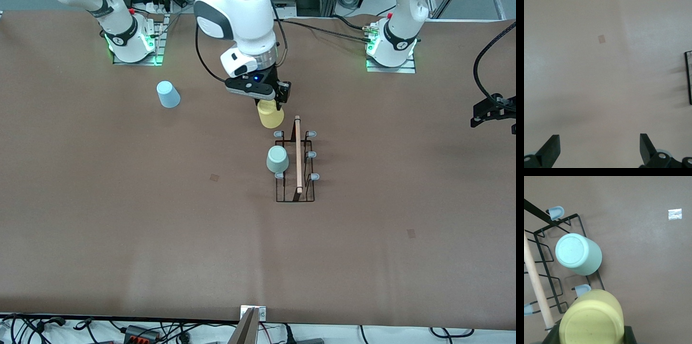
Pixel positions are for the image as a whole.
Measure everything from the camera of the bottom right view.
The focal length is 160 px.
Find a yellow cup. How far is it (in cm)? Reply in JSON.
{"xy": [591, 333], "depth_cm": 13.5}
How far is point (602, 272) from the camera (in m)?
0.40
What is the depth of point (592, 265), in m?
0.30
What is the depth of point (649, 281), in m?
0.38
